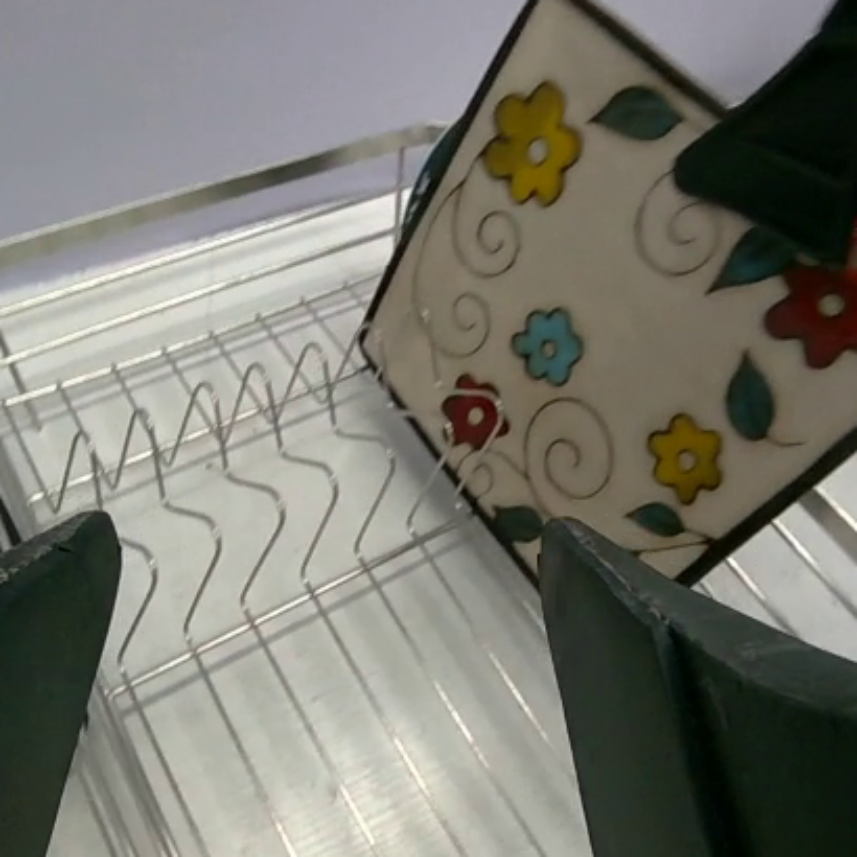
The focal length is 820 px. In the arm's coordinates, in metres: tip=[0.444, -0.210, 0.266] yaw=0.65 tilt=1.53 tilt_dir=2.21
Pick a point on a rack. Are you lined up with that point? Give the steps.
Rack: pixel (325, 745)
Where the gripper would land if lowered straight down: (273, 830)
Error right in the image ≈ 0.021 m
Error up in the image ≈ 0.036 m
Image right, in the arm's axes = (cos(yaw), sin(yaw)) = (cos(0.65), sin(0.65)) = (0.796, 0.605)
Image up, in the arm's axes = (-sin(yaw), cos(yaw)) = (-0.605, 0.796)
Move = error right × image right + error up × image up = 0.021 × (0.796, 0.605) + 0.036 × (-0.605, 0.796) = (-0.005, 0.041) m
Goal = tip + move = (0.444, -0.210) + (-0.005, 0.041) = (0.439, -0.169) m
Length of the move = √((-0.005)² + 0.041²) = 0.041 m
Lined up (within 0.02 m)? 0.041 ≥ 0.02, so no
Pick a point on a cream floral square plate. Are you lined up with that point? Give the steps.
Cream floral square plate: pixel (617, 358)
Where the gripper would land if lowered straight down: (273, 830)
Error right in the image ≈ 0.130 m
Error up in the image ≈ 0.159 m
Image right, in the arm's axes = (cos(yaw), sin(yaw)) = (cos(0.65), sin(0.65)) = (0.796, 0.605)
Image up, in the arm's axes = (-sin(yaw), cos(yaw)) = (-0.605, 0.796)
Move = error right × image right + error up × image up = 0.130 × (0.796, 0.605) + 0.159 × (-0.605, 0.796) = (0.007, 0.205) m
Goal = tip + move = (0.444, -0.210) + (0.007, 0.205) = (0.451, -0.005) m
Length of the move = √(0.007² + 0.205²) = 0.205 m
Lined up (within 0.02 m)? 0.205 ≥ 0.02, so no
